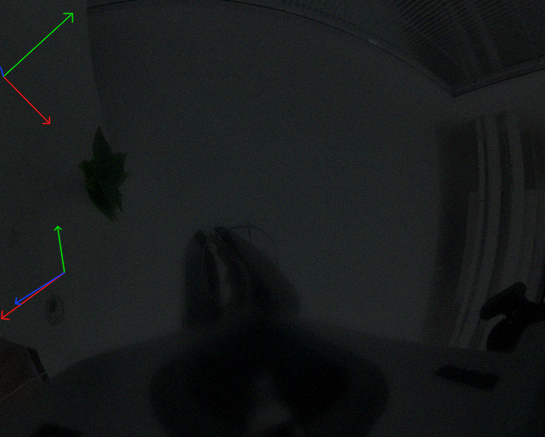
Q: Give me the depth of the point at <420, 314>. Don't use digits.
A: One hundred twenty centimetres
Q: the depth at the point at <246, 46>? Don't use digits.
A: Fifty-three centimetres
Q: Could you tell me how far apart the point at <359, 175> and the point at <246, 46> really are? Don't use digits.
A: Seventy-one centimetres
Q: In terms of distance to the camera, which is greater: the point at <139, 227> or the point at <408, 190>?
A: The point at <408, 190>
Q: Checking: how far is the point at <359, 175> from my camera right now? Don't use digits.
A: Eighty-six centimetres
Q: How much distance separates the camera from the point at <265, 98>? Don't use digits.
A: Sixty-seven centimetres
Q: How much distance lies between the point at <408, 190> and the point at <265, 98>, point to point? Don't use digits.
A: Ninety-five centimetres
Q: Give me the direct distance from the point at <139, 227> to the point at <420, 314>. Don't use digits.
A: One hundred eighty-three centimetres
